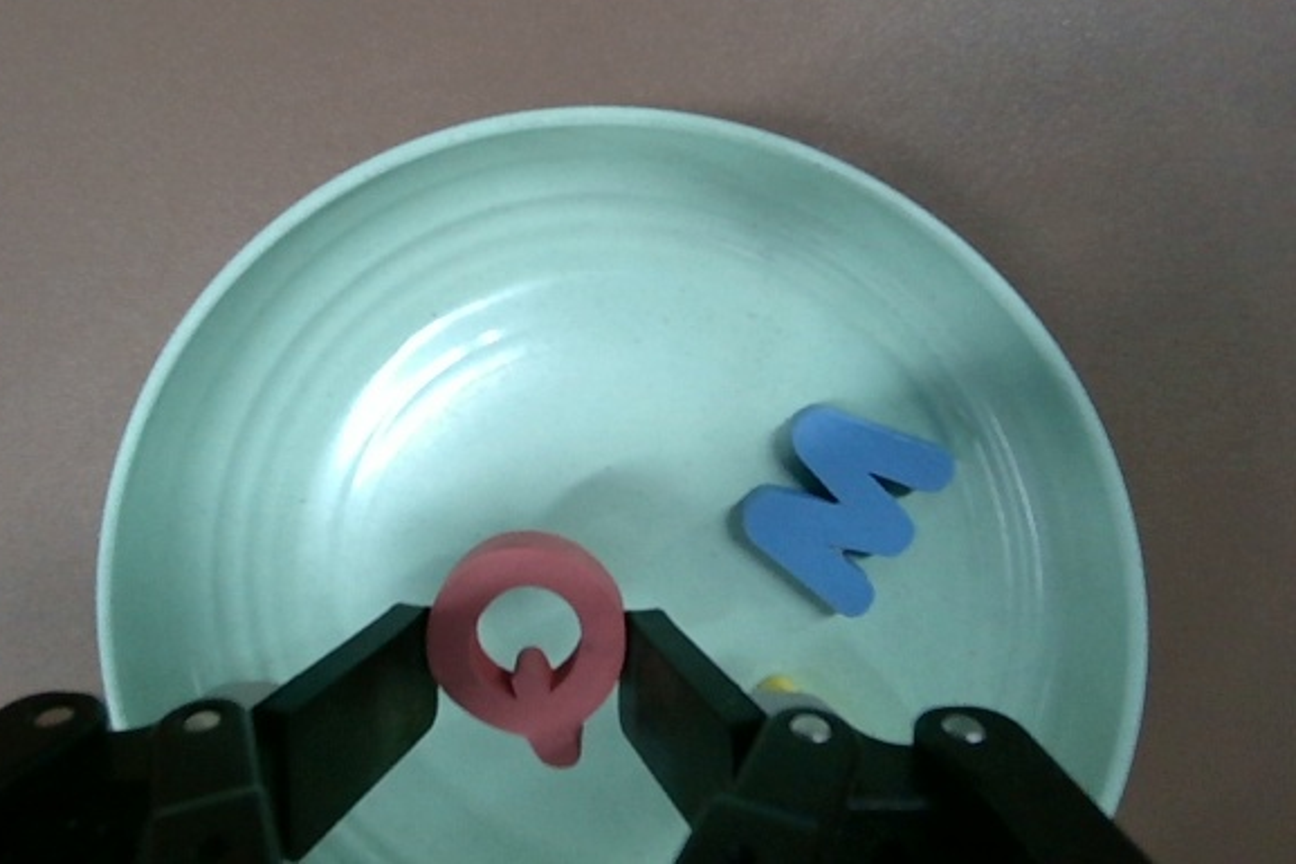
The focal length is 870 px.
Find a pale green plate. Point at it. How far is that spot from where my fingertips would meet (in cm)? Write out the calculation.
Where the fingertips would meet: pixel (529, 663), depth ~ 16.4 cm
Pale green plate: pixel (560, 319), depth ~ 18.4 cm
Forward = object depth - fingertip depth = 18.4 - 16.4 = 2.0 cm
Right of the fingertips ~ 0.5 cm
Down from the fingertips ~ -6.5 cm
Distance = sqrt(forward**2 + right**2 + down**2) = sqrt(2.0**2 + 0.5**2 + (-6.5)**2) = 6.8 cm
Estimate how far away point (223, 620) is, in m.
0.189
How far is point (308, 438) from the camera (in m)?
0.189
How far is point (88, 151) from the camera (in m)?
0.196
